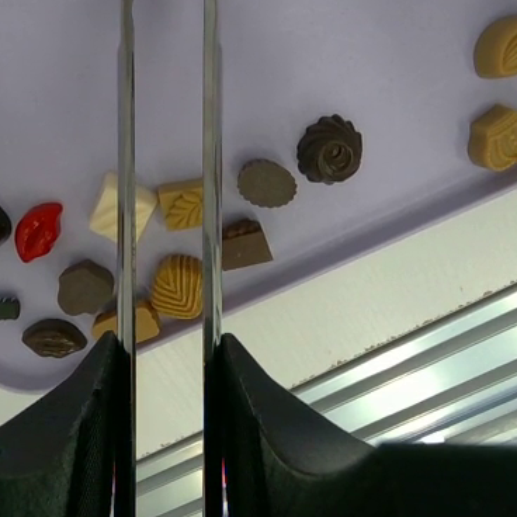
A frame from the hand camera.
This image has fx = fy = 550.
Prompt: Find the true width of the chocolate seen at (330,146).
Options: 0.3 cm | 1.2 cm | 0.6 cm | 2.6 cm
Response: 2.6 cm

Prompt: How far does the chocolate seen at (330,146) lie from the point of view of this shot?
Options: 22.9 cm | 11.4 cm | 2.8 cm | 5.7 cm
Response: 22.9 cm

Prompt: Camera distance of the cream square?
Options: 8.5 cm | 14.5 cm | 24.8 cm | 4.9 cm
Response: 24.8 cm

